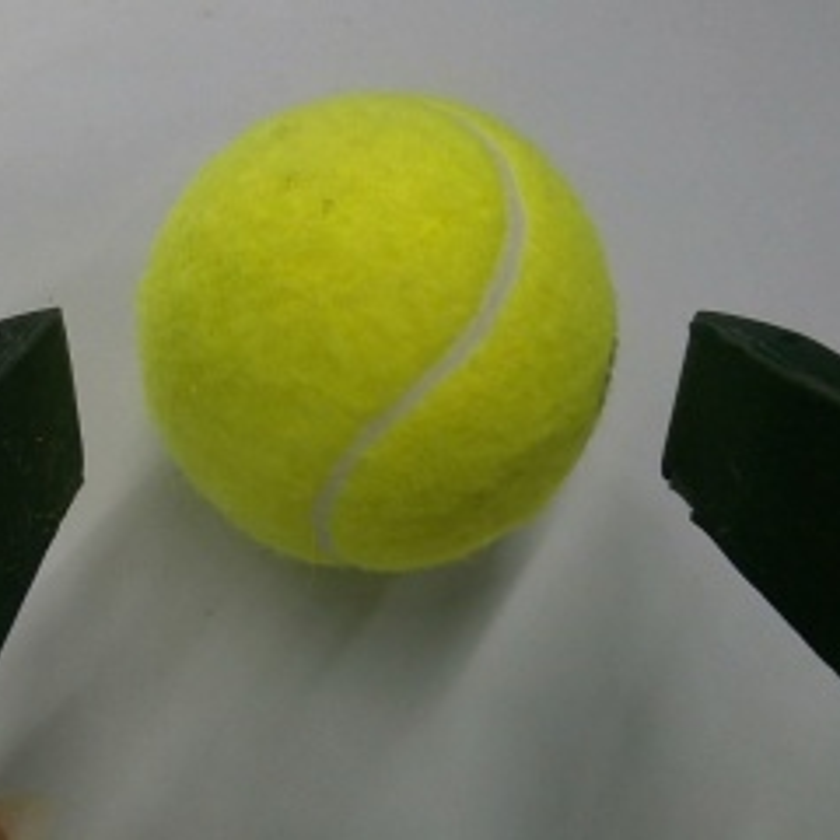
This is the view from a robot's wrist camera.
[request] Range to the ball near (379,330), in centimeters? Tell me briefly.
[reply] From the lens, the ball near (379,330) is about 7.9 centimeters away.
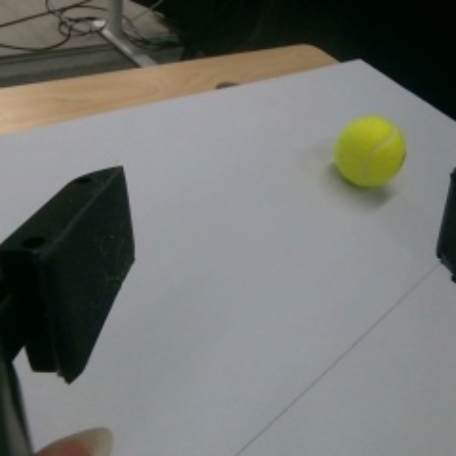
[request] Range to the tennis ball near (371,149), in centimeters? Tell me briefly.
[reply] From the lens, the tennis ball near (371,149) is about 36.7 centimeters away.
